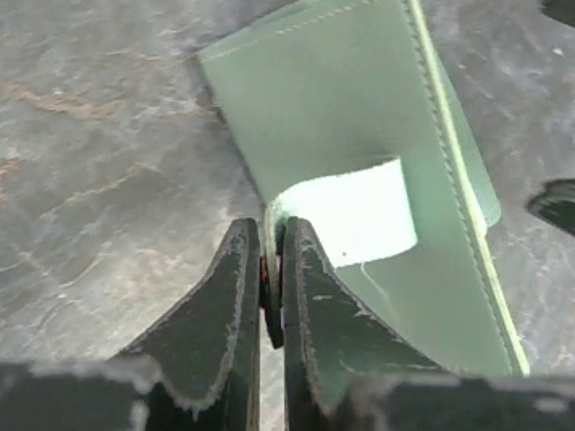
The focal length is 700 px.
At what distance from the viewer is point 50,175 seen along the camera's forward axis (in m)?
0.191

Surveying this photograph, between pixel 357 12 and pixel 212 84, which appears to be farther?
pixel 212 84

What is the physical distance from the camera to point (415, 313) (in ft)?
0.595

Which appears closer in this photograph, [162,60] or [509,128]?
[162,60]

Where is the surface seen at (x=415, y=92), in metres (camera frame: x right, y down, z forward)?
(0.029, -0.028, 0.155)

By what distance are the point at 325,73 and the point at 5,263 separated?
9.8 cm

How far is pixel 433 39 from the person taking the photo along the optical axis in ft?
0.851

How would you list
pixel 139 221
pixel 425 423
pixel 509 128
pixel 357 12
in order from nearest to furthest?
1. pixel 425 423
2. pixel 357 12
3. pixel 139 221
4. pixel 509 128

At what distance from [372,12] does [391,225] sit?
1.97 inches

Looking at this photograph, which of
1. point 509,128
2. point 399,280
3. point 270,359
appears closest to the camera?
point 270,359

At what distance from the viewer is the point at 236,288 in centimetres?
10.5

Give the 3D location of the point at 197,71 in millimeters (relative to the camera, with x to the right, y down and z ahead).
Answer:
(-28, -44, 212)

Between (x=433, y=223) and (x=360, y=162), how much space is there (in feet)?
0.080

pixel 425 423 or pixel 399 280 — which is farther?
pixel 399 280

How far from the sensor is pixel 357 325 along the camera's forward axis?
91 millimetres

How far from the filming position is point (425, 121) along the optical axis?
0.515 feet

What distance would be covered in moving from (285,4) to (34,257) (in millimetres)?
112

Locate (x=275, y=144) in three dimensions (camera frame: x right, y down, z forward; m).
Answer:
(-0.004, -0.021, 0.201)

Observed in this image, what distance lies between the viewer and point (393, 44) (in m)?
0.154

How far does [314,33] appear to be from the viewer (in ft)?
0.549

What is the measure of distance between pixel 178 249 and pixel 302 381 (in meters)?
0.144

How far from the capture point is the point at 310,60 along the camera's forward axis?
17.2 cm

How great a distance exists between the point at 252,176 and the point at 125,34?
5.8cm
